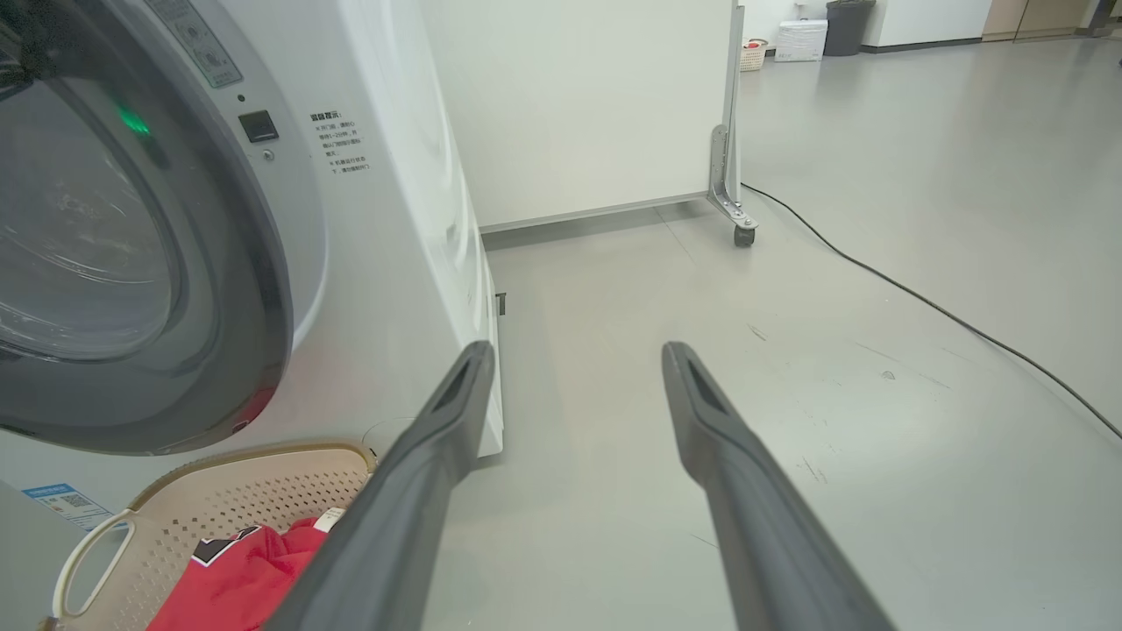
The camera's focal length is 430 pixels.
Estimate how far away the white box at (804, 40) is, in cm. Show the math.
Physical span: about 29.1 cm
Endpoints: (777, 40), (825, 40)
Span in pixels = 825 - 777 = 48 px
Depth = focal length * physical span / span in pixels = 430 * 29.1 / 48 = 260.7 cm
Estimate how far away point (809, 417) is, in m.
0.569
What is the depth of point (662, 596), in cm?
42.6
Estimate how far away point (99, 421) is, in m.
0.378
